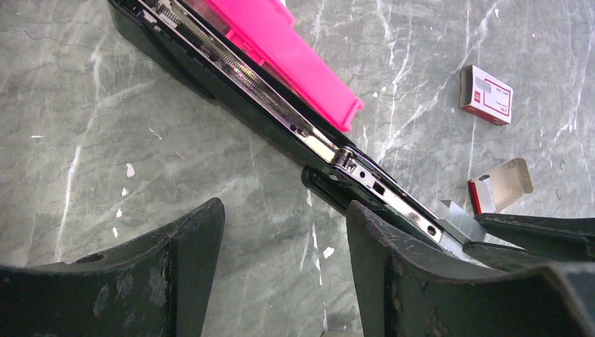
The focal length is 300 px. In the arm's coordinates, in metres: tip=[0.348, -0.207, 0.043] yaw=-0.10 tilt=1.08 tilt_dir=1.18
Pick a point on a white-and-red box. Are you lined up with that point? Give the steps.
White-and-red box: at (486, 94)
Spot straight below the gripper: (257, 205)
Gap right in the picture ≈ 0.219 m
Gap up in the picture ≈ 0.105 m
Picture right, in the arm's axes = (cos(yaw), sin(yaw)) = (cos(-0.10), sin(-0.10)) = (0.995, -0.100)
Picture up, in the arm's axes = (-sin(yaw), cos(yaw)) = (0.100, 0.995)
Move = gap right × picture right + gap up × picture up = 0.219 × (0.995, -0.100) + 0.105 × (0.100, 0.995) = (0.228, 0.083) m
Target = tip + move = (0.348, -0.207) + (0.228, 0.083) = (0.576, -0.124) m
Length of the move = √(0.228² + 0.083²) = 0.243 m
Lined up (within 0.02 m)? 0.243 ≥ 0.02, so no
